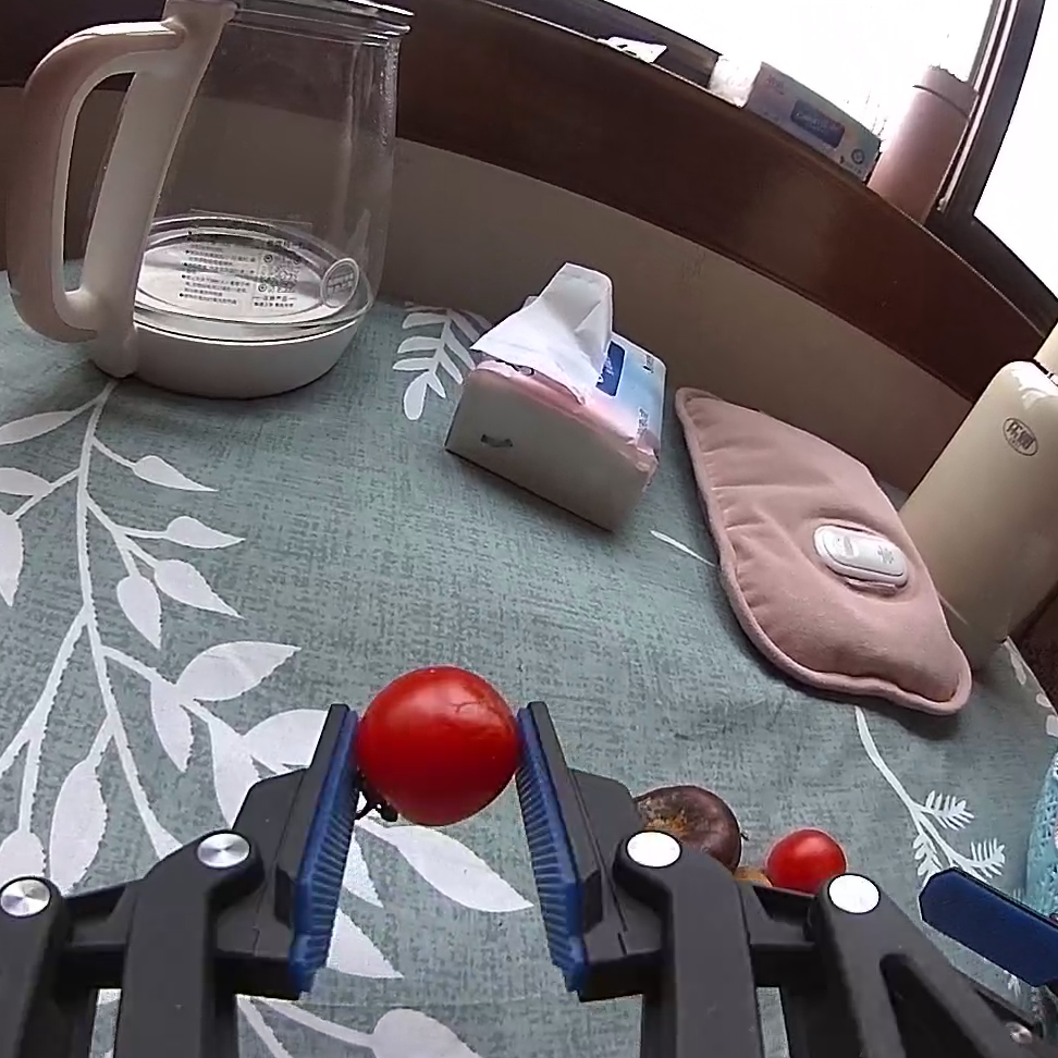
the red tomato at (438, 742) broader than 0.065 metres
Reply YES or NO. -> NO
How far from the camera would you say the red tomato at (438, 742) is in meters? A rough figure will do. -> 0.11 metres
